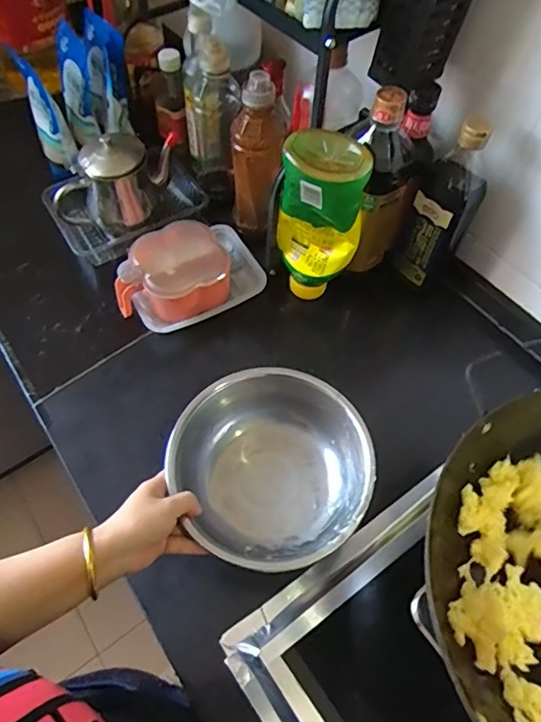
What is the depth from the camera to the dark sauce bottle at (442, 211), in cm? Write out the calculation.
Opposite edges: (489, 123), (403, 278)
Physical span parallel to the image plane ≈ 21.7 cm
Span in pixels = sqrt((489 - 403)^2 + (278 - 123)^2) = 177 px
Focal length ≈ 500 px
Distance from the camera = focal length * physical span / span in pixels = 500 * 21.7 / 177 = 61.3 cm
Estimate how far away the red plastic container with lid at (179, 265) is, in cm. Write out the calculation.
Opposite edges: (117, 271), (230, 271)
Physical span parallel to the image plane ≈ 15.8 cm
Span in pixels = 230 - 117 = 113 px
Distance from the camera = focal length * physical span / span in pixels = 500 * 15.8 / 113 = 69.9 cm
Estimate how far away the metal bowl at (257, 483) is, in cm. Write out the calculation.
Opposite edges: (163, 469), (376, 469)
Physical span parallel to the image plane ≈ 22.6 cm
Span in pixels = 376 - 163 = 213 px
Distance from the camera = focal length * physical span / span in pixels = 500 * 22.6 / 213 = 53.1 cm
